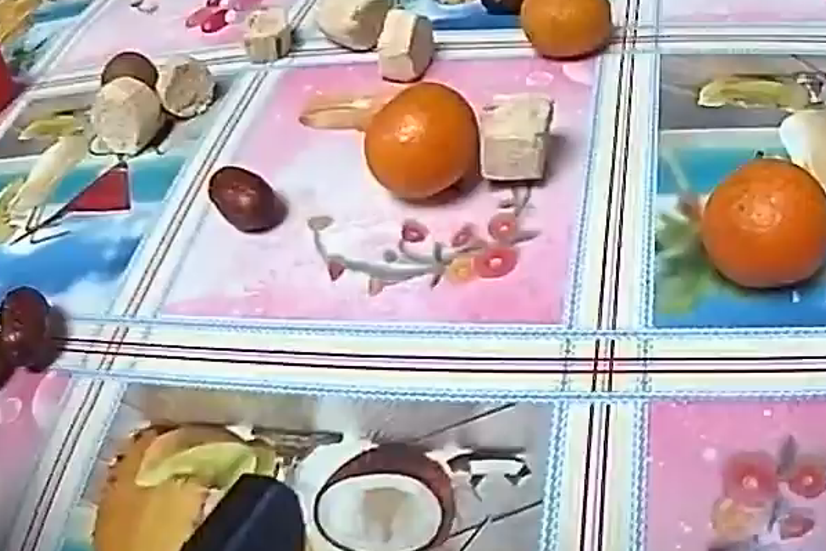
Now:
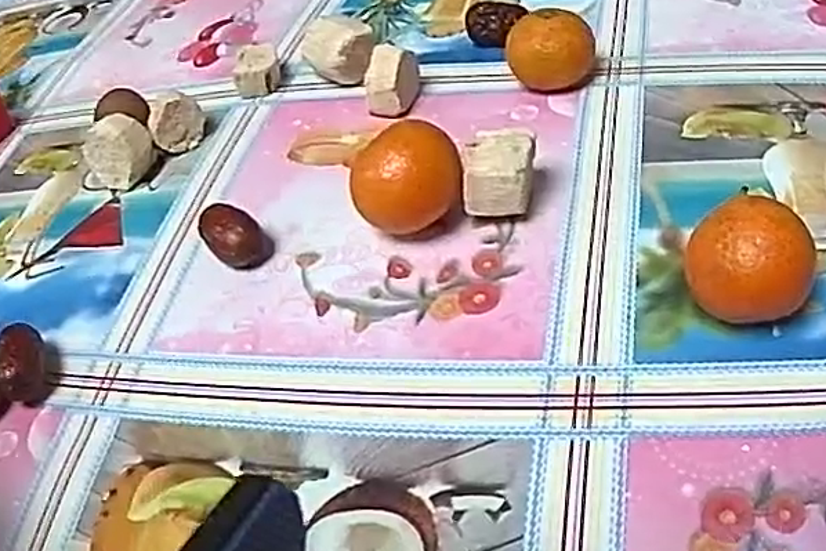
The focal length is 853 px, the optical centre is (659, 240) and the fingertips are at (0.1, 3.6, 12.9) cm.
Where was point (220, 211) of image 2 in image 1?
[230, 175]
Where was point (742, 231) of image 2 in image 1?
[758, 192]
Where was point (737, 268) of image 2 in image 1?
[754, 229]
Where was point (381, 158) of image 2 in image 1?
[397, 121]
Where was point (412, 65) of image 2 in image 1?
[426, 30]
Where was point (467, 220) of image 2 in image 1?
[483, 184]
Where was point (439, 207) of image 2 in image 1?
[455, 171]
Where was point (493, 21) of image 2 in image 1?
out of view
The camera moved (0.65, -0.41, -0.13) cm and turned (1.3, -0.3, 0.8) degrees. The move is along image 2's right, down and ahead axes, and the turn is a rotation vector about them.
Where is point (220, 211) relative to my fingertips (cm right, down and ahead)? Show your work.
Match in image 1: (230, 175)
Lens distortion: too large to triangulate
Estimated depth ≈ 23.6 cm
Right of the camera ≈ -13.4 cm
Down from the camera ≈ -0.9 cm
From the fingertips = (right, down, depth) − fingertips = (-13.4, -0.9, 23.6) − (0.1, 3.6, 12.9) = (-13.5, -4.5, 10.7) cm
If I closed now, would that point be between the fingertips? no
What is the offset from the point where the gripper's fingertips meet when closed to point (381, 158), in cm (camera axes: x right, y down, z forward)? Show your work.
Match in image 1: (397, 121)
Lens distortion: too large to triangulate
Estimated depth ≈ 22.9 cm
Right of the camera ≈ -7.8 cm
Down from the camera ≈ -2.3 cm
From the fingertips = (right, down, depth) − fingertips = (-7.8, -2.3, 22.9) − (0.1, 3.6, 12.9) = (-7.9, -5.9, 10.0) cm
If I closed now, would that point be between the fingertips? no
